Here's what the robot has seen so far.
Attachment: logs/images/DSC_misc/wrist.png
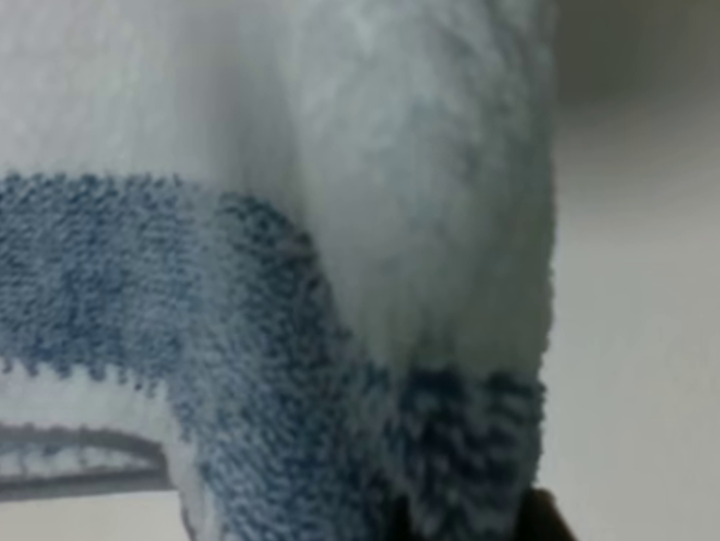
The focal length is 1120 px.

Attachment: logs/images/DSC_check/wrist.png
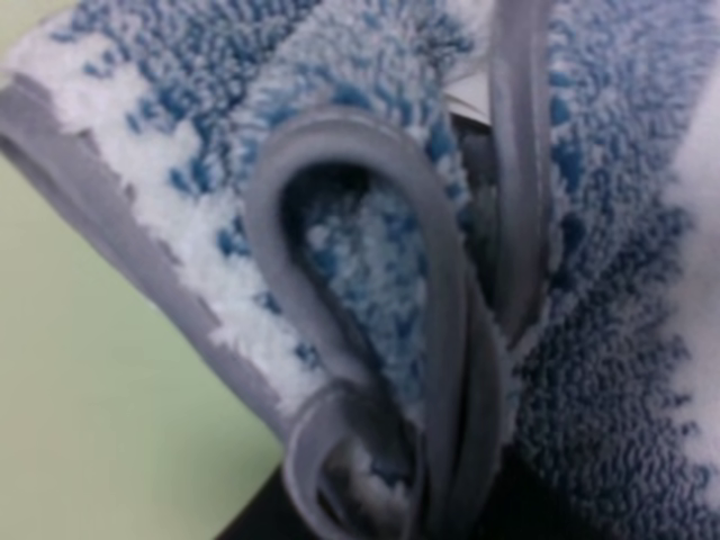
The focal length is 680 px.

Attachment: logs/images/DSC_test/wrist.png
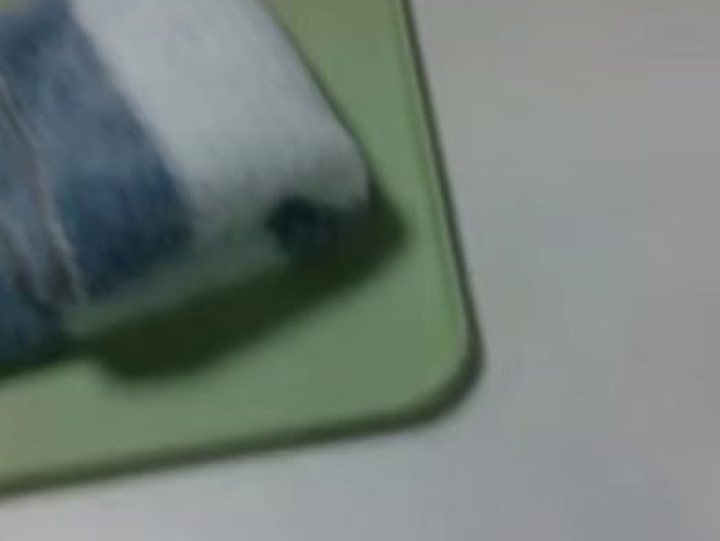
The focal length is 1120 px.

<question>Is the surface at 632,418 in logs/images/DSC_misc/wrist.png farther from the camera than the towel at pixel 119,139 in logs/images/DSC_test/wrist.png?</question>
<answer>No</answer>
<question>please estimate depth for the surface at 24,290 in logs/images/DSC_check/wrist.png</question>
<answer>18.6 cm</answer>
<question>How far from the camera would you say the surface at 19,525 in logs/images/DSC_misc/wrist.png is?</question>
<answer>28.6 cm</answer>
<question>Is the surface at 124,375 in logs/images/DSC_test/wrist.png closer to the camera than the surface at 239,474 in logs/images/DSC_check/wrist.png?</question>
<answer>No</answer>
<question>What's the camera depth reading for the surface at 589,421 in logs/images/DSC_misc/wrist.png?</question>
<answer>26.6 cm</answer>
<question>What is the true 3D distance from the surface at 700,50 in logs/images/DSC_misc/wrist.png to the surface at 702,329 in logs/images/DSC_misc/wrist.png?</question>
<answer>6.4 cm</answer>
